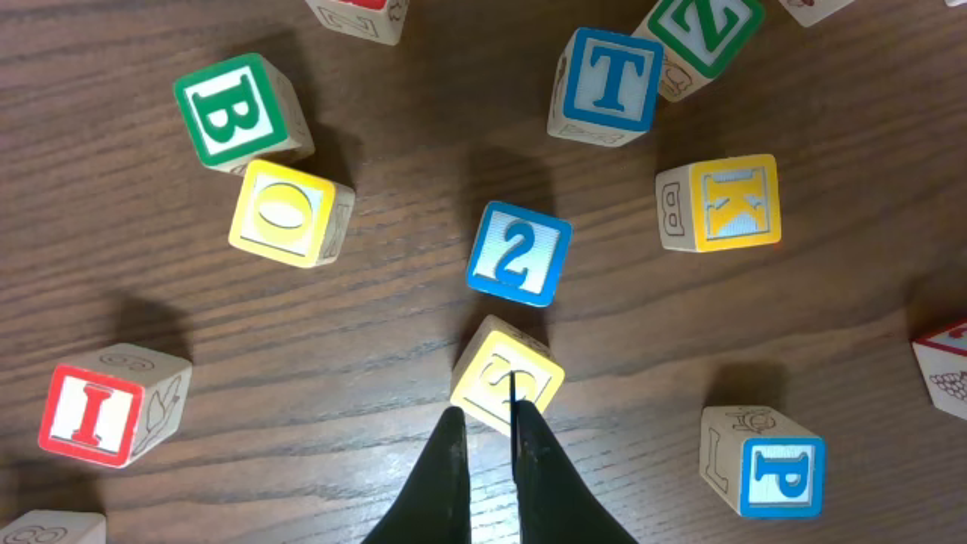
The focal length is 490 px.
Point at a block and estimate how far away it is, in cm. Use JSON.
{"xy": [118, 386], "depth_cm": 16.2}
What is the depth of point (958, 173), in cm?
19.7
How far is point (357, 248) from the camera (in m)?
0.192
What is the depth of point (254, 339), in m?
0.193
